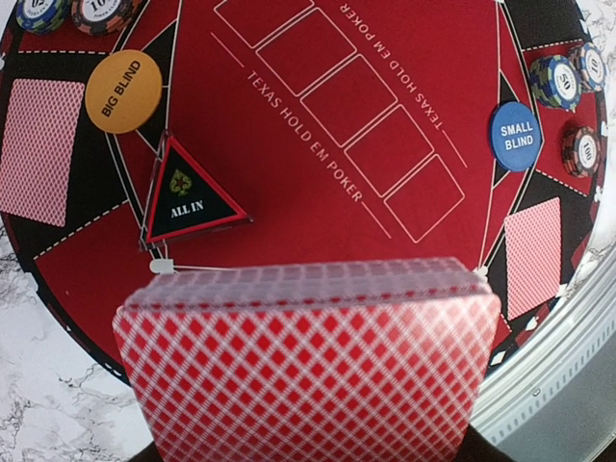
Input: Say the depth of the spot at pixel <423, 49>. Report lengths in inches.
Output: 6.6 in
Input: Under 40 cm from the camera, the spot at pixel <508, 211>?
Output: yes
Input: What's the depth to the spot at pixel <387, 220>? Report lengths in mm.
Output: 189 mm
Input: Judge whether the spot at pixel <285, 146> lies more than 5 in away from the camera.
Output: yes
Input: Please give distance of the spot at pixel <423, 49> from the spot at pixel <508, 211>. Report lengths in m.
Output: 0.124 m
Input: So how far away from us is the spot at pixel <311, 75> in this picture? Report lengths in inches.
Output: 6.4 in
